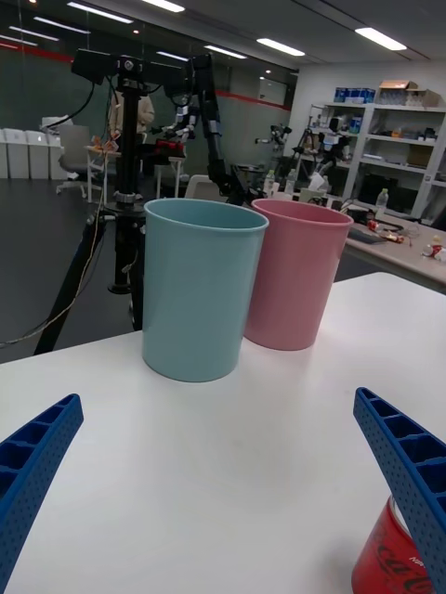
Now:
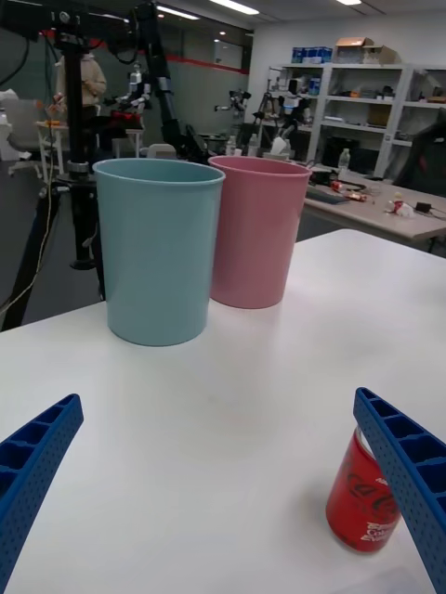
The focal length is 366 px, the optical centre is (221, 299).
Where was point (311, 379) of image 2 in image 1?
[341, 431]
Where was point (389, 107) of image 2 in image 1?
[431, 148]
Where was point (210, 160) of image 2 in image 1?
[253, 202]
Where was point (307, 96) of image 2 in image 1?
[347, 133]
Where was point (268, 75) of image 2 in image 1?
[310, 112]
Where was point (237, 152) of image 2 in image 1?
[275, 187]
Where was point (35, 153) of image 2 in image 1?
[82, 174]
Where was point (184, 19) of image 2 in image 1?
[233, 57]
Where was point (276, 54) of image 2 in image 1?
[319, 93]
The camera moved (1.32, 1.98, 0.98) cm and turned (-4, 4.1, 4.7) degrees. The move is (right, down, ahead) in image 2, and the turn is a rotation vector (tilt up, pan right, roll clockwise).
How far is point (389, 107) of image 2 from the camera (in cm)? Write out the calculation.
Same point in image 1: (431, 148)
Lens distortion: small
Without the rotation = (431, 148) rotated by (4, -4.1, -4.7) degrees = (390, 108)
Disparity in x = 390 - 389 = 1 px, too small to triangulate
Depth ≈ 613.5 cm
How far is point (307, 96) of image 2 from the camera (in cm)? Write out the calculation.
Same point in image 1: (347, 133)
Lens distortion: small
Without the rotation = (347, 133) rotated by (4, -4.1, -4.7) degrees = (307, 96)
Disparity in x = 307 - 307 = 0 px, too small to triangulate
Depth ≈ 693.1 cm
